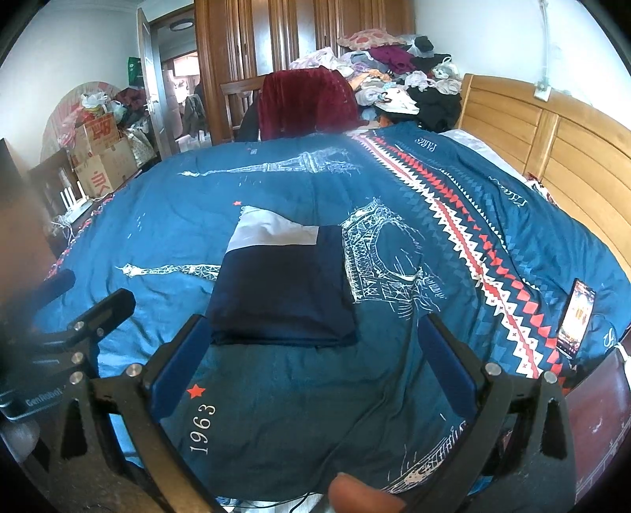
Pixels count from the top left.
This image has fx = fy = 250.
How much is the width of the garment? [mm] Format: JSON
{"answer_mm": 249}

If I'm looking through this camera, how far away is the blue quilt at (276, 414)? [mm] Format: JSON
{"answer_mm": 290}

I want the one farther from the camera, the garment or the chair. Format: JSON
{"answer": "chair"}

